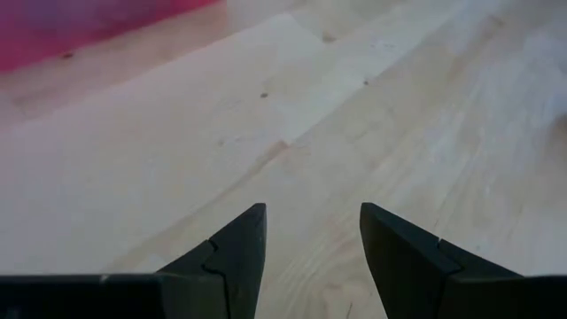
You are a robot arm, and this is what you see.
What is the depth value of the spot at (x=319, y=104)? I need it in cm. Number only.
20.5
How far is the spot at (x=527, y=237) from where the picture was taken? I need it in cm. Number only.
19.3
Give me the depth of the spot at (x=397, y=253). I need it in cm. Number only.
7.7
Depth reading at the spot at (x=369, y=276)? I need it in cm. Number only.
15.3
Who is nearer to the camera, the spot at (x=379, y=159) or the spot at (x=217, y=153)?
spot at (x=217, y=153)
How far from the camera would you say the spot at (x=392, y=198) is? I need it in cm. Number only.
18.2
